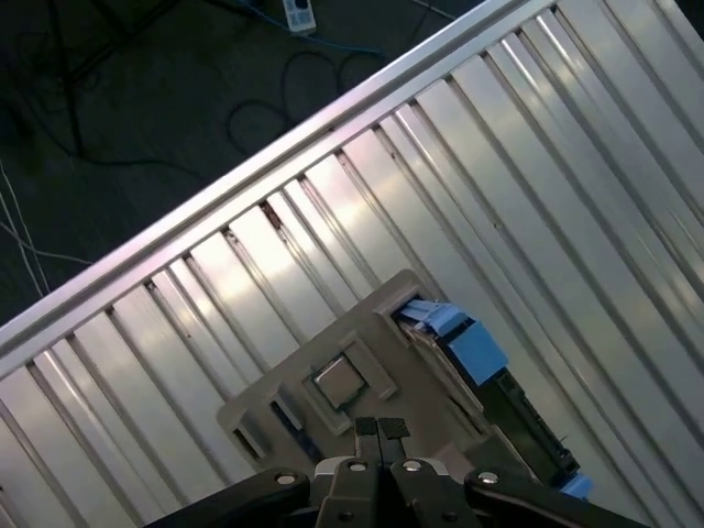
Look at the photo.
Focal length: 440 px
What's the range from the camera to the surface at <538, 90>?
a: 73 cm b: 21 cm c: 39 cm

c

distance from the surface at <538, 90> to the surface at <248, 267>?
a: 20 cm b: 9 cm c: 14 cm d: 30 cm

d

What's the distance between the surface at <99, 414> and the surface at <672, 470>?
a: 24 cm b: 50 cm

b

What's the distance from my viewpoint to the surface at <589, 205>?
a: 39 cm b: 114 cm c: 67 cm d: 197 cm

a

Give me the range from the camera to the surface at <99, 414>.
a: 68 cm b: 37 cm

b

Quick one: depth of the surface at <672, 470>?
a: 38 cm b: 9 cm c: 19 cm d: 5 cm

a

